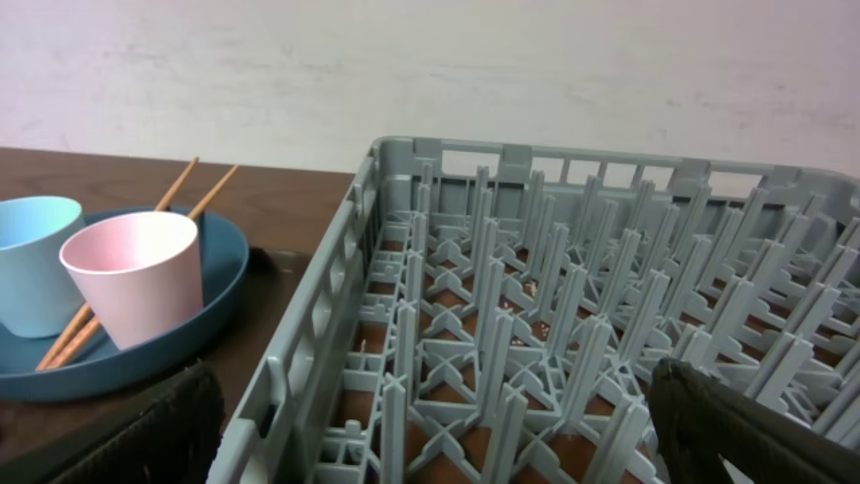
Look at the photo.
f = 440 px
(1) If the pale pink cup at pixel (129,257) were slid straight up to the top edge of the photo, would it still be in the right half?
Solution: no
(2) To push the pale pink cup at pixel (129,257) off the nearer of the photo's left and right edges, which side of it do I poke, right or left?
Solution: right
